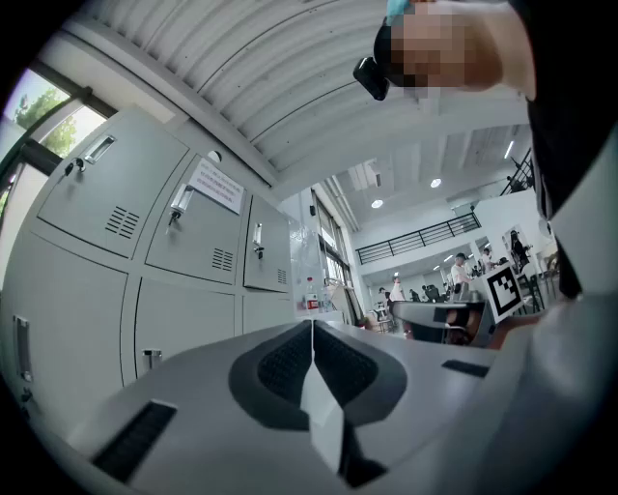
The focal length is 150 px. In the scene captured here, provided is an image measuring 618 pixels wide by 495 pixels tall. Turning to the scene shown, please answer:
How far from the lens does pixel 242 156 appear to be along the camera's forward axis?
50.05 inches

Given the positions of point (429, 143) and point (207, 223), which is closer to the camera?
point (207, 223)

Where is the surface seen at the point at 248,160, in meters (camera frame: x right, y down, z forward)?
(-0.622, -0.902, 1.323)

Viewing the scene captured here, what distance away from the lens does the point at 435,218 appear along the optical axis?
4979 mm

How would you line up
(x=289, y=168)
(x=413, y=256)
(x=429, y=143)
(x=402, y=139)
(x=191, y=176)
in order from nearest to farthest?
(x=191, y=176) → (x=402, y=139) → (x=289, y=168) → (x=429, y=143) → (x=413, y=256)

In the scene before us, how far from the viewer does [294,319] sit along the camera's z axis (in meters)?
0.633

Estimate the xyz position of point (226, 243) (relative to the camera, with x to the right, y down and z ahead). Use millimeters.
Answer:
(-272, -12, 447)

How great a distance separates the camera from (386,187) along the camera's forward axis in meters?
4.633

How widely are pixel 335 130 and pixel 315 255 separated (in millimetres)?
1345

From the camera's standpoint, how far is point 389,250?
5.534 metres

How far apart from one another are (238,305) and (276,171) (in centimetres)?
170.5

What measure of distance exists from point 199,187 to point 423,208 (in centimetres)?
745.9

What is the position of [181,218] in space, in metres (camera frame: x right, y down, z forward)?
(-0.352, -0.080, 0.324)

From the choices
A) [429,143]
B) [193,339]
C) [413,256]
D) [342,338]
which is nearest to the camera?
[342,338]

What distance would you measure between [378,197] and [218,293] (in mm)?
5908

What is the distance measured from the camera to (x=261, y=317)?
1.553 feet

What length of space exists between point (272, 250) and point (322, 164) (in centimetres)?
122.3

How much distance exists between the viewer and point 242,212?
55.5 cm

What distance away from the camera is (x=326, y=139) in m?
1.397

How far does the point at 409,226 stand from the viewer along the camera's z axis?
17.787ft

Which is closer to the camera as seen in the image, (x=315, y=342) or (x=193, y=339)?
(x=315, y=342)

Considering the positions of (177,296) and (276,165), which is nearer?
(177,296)

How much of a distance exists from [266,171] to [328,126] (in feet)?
2.720
